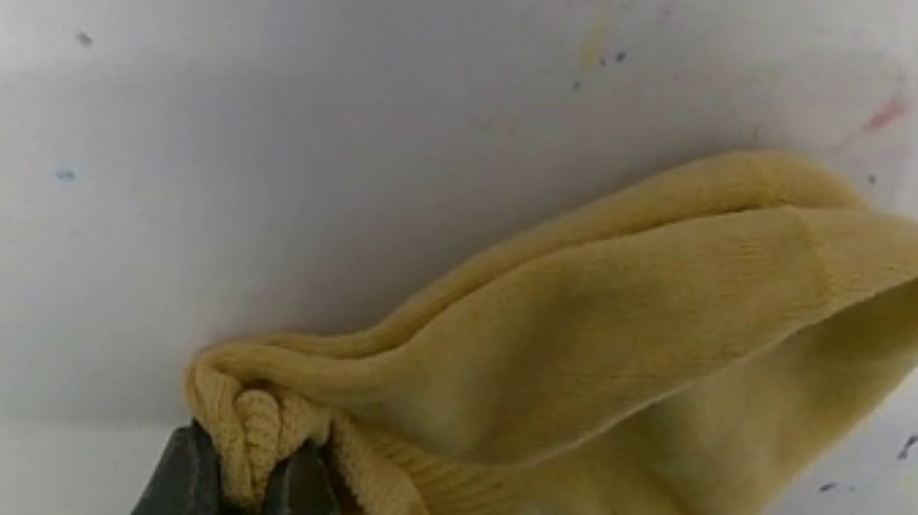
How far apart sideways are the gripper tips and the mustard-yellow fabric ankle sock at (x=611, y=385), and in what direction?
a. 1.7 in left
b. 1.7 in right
b.
